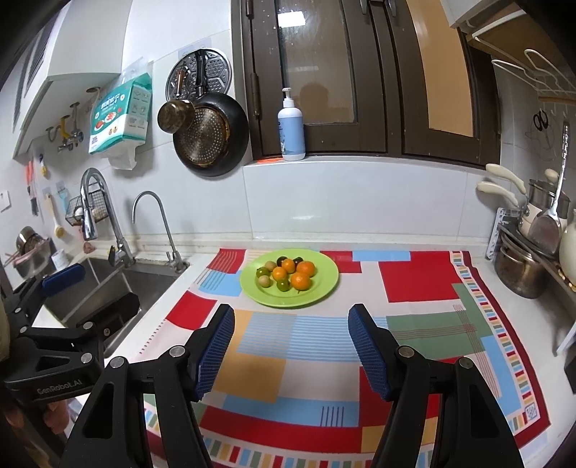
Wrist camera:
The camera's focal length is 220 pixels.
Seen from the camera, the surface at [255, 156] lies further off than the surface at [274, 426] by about 36.2 centimetres.
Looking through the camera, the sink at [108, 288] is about 54.4 centimetres away.
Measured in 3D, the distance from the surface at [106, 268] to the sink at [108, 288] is 17.3 centimetres.
